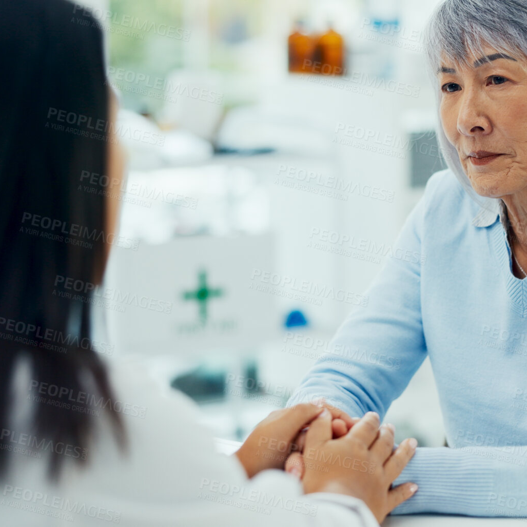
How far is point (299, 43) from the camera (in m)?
3.059
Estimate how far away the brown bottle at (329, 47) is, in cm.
305.7
